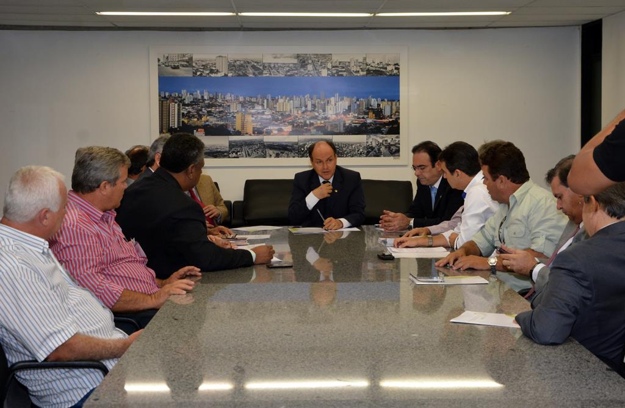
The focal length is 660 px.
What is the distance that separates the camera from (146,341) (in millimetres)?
1993

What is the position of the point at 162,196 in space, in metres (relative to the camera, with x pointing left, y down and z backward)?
(0.73, -0.03, -3.22)

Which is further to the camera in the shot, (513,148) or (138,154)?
(138,154)

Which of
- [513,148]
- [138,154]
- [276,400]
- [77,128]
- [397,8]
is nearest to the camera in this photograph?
[276,400]

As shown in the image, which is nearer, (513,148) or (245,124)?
(513,148)

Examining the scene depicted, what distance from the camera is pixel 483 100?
786 centimetres

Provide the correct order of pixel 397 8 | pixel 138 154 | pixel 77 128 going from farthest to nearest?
1. pixel 77 128
2. pixel 397 8
3. pixel 138 154

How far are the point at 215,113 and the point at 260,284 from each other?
17.0 ft

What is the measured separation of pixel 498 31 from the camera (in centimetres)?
779

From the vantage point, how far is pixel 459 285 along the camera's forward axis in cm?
274

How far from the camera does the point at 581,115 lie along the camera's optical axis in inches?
307

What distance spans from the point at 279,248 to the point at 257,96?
416 cm

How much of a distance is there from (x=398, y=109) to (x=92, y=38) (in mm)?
3612

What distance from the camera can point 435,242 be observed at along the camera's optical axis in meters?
3.91

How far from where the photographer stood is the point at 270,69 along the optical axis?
7.72 metres

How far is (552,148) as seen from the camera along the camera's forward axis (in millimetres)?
7887

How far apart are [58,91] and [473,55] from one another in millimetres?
4829

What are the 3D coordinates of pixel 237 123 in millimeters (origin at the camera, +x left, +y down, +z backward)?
(872, -943, -7738)

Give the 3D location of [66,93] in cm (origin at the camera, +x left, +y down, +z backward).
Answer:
(283, -127, -763)

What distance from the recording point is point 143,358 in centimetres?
184

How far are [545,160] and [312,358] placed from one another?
675cm

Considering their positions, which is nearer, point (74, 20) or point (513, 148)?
point (513, 148)

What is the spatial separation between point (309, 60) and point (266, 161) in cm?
127
